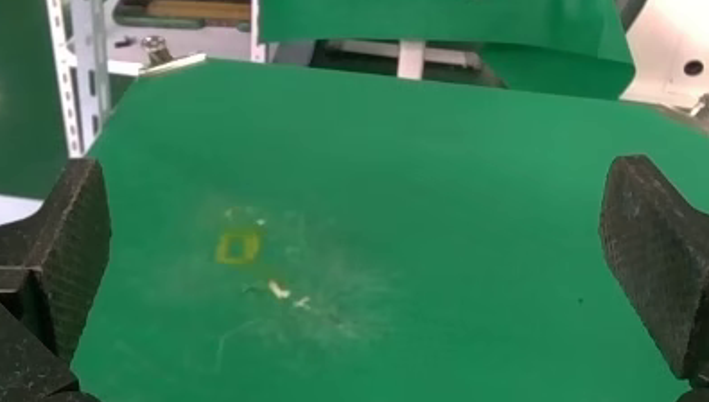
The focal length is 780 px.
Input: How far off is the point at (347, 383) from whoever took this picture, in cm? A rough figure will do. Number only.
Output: 50
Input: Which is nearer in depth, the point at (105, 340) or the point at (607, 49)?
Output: point at (105, 340)
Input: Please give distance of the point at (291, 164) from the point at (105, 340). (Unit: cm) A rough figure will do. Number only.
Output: 24
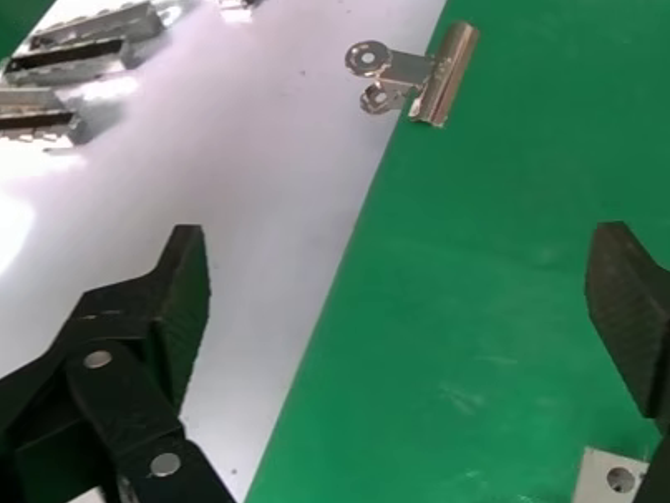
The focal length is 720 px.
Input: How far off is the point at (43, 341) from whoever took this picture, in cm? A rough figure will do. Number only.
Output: 49
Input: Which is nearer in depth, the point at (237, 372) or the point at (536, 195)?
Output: point at (536, 195)
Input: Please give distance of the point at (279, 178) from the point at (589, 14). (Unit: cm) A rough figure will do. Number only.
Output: 23
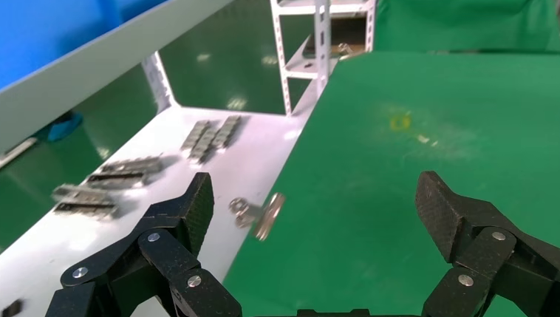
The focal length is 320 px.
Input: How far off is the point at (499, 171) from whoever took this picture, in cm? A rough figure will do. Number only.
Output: 43
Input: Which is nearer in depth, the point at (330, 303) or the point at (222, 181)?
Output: point at (330, 303)
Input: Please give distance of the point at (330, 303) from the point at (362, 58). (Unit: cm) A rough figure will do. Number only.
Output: 59
